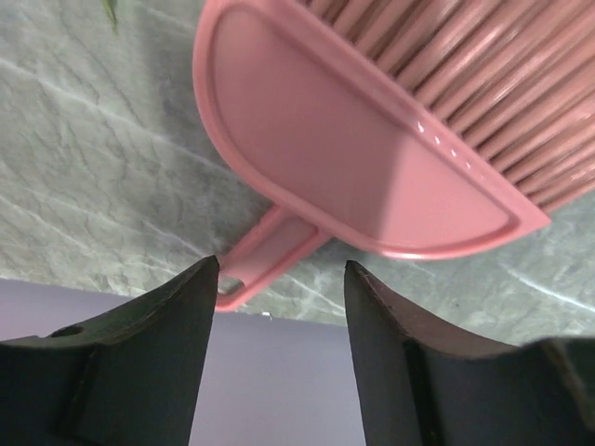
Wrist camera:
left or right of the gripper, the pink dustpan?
right
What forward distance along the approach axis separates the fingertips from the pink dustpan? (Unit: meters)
0.006
